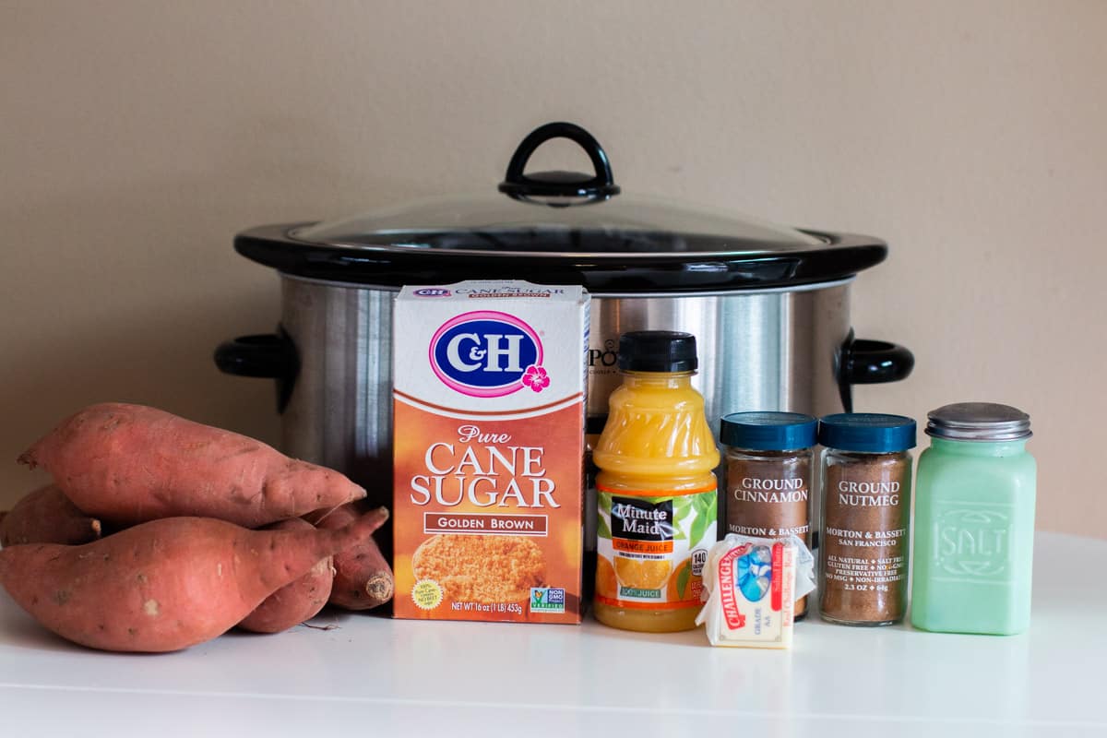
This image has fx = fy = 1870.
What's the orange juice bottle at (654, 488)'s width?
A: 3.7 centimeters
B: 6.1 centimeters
B
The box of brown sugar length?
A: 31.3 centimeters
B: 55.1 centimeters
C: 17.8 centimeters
C
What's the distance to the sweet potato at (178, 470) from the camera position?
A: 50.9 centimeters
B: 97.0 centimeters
B
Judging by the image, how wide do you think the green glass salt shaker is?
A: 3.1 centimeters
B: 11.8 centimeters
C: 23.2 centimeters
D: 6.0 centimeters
D
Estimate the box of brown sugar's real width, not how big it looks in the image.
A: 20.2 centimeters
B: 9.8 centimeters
B
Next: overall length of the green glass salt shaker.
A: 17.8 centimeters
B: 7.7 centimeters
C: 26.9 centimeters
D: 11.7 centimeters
D
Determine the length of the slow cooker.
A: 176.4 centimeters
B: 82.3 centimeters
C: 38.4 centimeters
C
